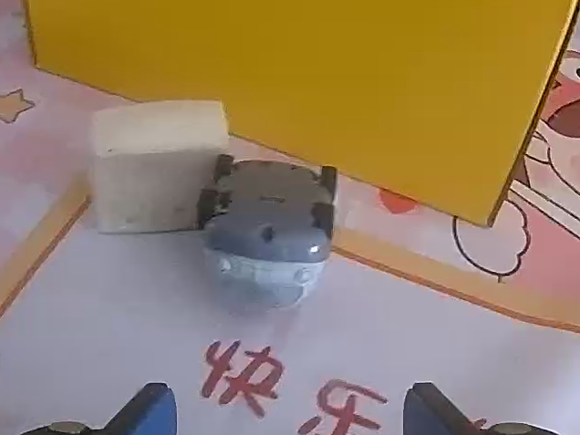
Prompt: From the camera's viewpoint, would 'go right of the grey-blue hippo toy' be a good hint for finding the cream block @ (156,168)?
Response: no

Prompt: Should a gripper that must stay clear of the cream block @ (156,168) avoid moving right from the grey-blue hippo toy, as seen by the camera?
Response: no

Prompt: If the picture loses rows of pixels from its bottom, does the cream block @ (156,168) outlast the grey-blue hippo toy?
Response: yes

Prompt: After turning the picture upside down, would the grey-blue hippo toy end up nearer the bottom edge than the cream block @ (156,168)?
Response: no

